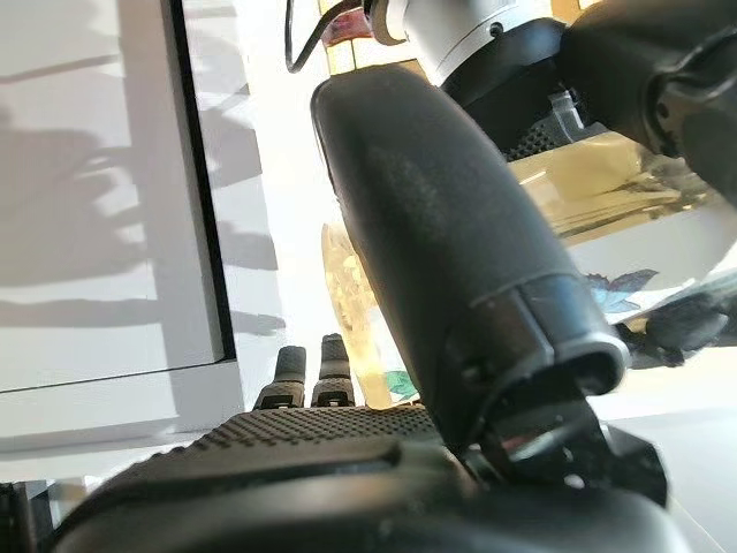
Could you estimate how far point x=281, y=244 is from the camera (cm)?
Approximately 25.1 centimetres.
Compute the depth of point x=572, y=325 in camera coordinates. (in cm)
That's 4.7 centimetres.
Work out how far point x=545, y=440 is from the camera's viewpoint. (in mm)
Roughly 51 millimetres.
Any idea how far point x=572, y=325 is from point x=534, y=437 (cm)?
It's about 1.7 centimetres.
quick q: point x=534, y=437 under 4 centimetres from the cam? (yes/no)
No
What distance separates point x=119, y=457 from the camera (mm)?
The camera is 275 millimetres from point x=119, y=457.
